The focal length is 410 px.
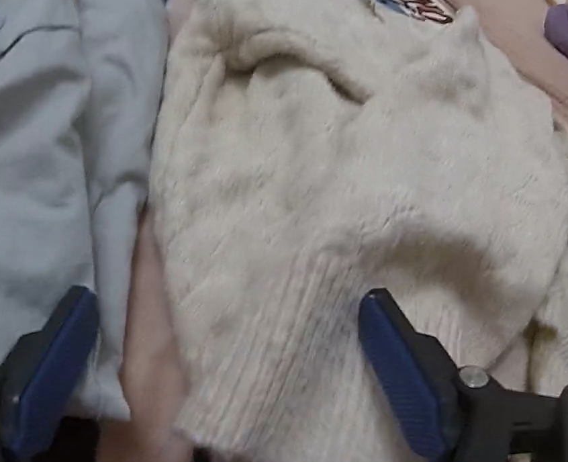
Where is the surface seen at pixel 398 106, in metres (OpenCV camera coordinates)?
(0.062, -0.064, 0.206)

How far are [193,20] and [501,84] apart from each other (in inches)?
11.67

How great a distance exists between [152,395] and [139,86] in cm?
14.9

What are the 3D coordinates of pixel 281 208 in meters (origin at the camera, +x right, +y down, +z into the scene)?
(-0.001, -0.010, 0.183)

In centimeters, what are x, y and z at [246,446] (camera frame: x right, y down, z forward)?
(-0.8, 5.8, 9.9)

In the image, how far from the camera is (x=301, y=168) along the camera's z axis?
189 millimetres

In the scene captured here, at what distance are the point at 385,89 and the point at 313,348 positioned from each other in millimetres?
164

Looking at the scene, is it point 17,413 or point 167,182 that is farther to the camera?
point 167,182

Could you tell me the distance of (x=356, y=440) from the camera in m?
0.108

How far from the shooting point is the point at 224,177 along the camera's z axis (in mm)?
183

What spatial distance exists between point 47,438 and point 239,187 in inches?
5.40

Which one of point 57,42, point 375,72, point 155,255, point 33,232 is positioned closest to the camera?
point 33,232

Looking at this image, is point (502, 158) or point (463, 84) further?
point (463, 84)

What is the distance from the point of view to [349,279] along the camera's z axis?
12.5 cm

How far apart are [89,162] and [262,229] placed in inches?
3.12

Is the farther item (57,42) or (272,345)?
(57,42)

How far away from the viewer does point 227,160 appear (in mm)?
194

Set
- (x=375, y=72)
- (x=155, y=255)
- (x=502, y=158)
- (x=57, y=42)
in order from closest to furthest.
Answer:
1. (x=57, y=42)
2. (x=155, y=255)
3. (x=502, y=158)
4. (x=375, y=72)

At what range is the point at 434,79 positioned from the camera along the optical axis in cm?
23.0

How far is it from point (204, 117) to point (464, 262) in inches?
5.96

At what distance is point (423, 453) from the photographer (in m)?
0.072

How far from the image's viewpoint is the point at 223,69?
0.839ft

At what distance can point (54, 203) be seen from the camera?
11.0 cm
